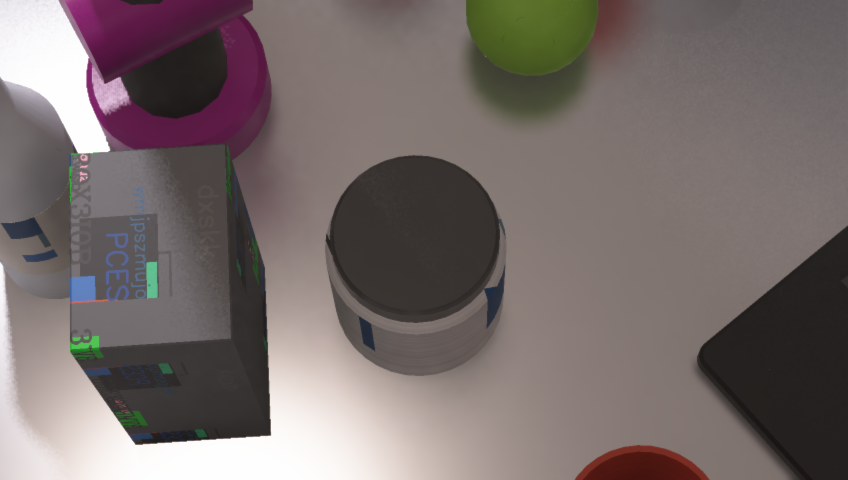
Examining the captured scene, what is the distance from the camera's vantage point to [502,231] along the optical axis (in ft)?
2.971

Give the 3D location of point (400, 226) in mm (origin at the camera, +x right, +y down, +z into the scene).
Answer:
(-11, -6, 887)

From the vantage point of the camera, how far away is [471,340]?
0.932 m

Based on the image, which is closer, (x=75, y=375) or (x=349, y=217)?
(x=349, y=217)

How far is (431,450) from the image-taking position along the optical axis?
0.953 m

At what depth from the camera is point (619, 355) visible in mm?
967

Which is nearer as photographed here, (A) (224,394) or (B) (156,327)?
(B) (156,327)

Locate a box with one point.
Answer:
(169, 293)

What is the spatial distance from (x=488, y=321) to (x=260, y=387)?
0.115 meters

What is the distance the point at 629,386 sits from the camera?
37.87 inches

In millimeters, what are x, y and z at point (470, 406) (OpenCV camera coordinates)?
(23, 84, 960)

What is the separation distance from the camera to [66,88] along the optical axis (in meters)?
1.023

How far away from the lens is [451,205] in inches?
35.06

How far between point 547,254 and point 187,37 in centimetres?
22.5

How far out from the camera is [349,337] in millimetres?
958

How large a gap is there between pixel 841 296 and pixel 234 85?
0.327m

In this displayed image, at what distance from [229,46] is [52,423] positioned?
213 millimetres

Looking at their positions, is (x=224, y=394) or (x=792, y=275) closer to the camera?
(x=224, y=394)
